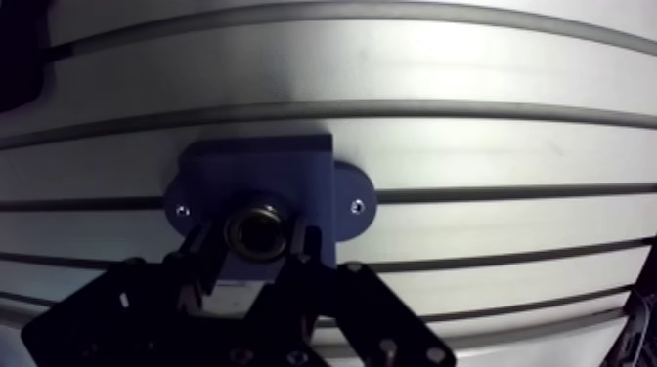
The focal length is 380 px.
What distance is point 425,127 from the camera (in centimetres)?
18.7

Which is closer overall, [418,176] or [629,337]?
[418,176]

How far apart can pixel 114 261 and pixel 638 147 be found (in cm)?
37.5

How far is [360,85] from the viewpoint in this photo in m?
0.177

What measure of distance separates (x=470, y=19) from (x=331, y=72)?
7.8cm

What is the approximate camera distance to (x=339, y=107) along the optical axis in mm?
188

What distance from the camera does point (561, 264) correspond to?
229 mm

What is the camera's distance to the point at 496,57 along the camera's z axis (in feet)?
0.551

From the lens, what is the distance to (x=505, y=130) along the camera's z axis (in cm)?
18.6

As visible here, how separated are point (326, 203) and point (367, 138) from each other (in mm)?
41

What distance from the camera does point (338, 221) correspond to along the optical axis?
19.8 centimetres

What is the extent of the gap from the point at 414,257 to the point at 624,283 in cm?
20.8

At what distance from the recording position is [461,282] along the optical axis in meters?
0.234

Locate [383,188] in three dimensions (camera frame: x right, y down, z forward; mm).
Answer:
(32, -3, 203)

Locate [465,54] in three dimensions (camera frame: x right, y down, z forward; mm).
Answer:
(70, -70, 168)

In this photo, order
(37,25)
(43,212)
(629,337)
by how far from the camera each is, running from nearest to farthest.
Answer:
(37,25) < (43,212) < (629,337)

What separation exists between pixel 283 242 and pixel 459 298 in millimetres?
139

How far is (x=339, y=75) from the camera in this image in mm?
176

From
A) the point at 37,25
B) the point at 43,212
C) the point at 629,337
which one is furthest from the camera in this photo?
the point at 629,337

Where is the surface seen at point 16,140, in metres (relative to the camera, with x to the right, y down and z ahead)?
(-0.216, -0.038, 0.195)

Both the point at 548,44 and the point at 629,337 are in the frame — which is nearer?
the point at 548,44

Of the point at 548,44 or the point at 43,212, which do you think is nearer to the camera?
the point at 548,44

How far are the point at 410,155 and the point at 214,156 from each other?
0.326ft
